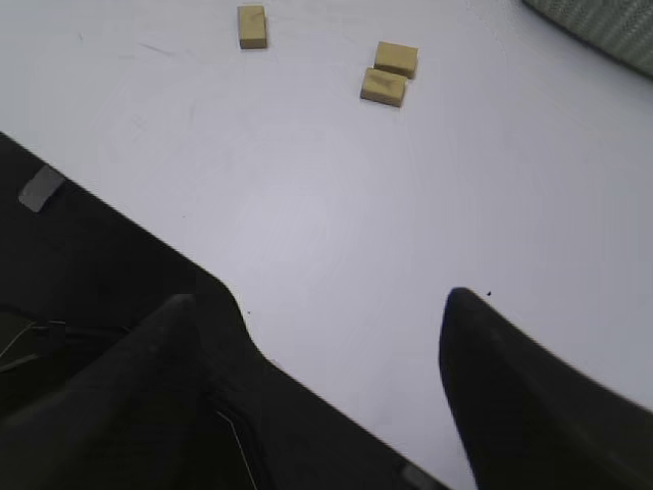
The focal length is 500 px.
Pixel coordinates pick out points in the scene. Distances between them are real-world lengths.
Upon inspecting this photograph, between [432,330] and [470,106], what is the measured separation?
0.173 meters

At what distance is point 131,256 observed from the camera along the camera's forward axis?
3.498 feet

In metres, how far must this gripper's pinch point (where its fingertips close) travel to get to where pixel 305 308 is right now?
0.206

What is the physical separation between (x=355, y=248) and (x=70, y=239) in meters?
0.930

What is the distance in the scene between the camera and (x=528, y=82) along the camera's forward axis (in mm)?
390

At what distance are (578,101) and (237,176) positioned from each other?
26.4 cm

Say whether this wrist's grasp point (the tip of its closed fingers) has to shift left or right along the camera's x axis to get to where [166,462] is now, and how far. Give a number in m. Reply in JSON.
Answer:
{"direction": "left", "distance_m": 0.030}

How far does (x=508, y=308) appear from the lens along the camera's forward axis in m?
0.328

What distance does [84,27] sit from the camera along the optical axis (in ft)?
1.294

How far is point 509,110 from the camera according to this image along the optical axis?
0.381 m

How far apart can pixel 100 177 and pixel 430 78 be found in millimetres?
254

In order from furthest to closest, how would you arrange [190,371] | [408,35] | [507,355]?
[408,35]
[190,371]
[507,355]

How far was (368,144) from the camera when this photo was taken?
367 millimetres

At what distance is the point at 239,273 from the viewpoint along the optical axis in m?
0.332

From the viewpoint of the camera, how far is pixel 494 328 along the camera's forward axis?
0.321 feet

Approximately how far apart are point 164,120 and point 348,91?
0.454 ft

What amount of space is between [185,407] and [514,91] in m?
0.358

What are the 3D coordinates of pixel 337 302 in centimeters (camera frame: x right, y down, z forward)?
(0.5, 5.0, 32.7)

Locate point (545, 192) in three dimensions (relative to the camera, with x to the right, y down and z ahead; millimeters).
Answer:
(154, -24, 358)

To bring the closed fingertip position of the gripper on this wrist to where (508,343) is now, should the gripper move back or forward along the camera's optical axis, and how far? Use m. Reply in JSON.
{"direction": "back", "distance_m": 0.029}

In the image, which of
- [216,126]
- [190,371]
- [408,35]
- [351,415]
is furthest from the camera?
[408,35]

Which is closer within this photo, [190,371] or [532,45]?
[190,371]

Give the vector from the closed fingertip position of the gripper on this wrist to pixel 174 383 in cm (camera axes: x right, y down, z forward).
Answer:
(-3.0, 0.6, -2.0)

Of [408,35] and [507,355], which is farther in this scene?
[408,35]

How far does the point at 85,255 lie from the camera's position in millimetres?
1065

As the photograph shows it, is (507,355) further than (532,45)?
No

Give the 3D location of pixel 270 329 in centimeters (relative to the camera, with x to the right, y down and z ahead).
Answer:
(-3.7, 6.6, 32.0)
